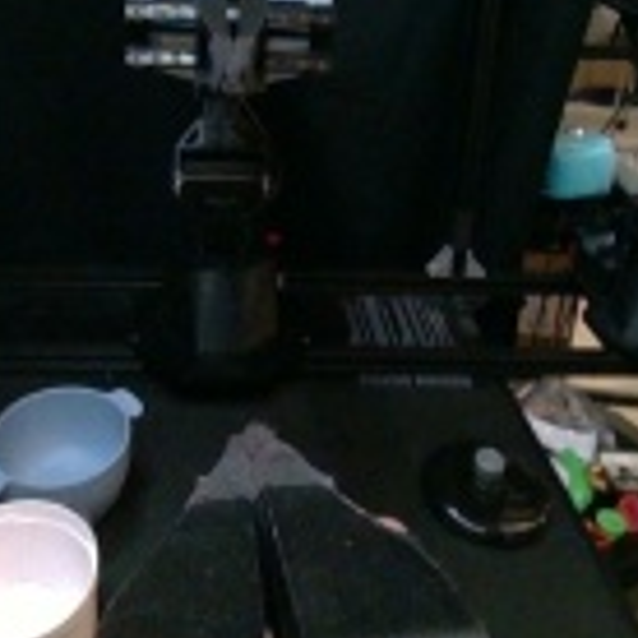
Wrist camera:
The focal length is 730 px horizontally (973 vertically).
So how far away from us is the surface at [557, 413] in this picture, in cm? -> 100 cm
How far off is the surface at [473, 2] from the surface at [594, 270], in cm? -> 27 cm
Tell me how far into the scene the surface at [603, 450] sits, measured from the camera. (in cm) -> 96 cm
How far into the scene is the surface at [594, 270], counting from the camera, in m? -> 0.88 m
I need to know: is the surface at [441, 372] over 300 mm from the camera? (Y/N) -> Y
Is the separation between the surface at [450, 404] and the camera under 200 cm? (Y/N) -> Y
